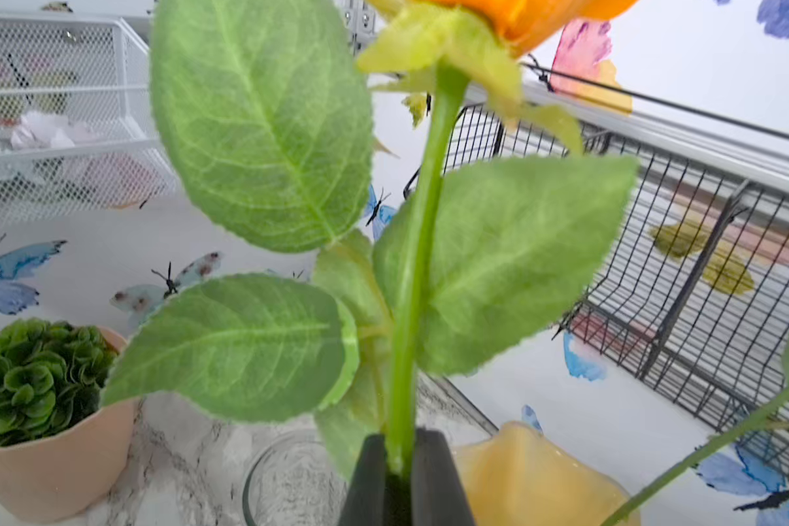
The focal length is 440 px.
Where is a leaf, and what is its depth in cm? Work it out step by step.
Position in the image: (260, 97)
Opposite edges: (151, 75), (365, 84)
Size in the image = √((365 - 151)² + (84 - 75)²) = 214 px
Real size ≈ 3.6 cm
Distance = focal length · real size / size in the image = 440 · 3.6 / 214 = 7.4 cm
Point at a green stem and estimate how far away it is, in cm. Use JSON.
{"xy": [430, 200], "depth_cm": 8.1}
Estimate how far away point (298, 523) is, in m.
0.447
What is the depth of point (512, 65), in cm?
7.5
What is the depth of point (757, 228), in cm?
35.7
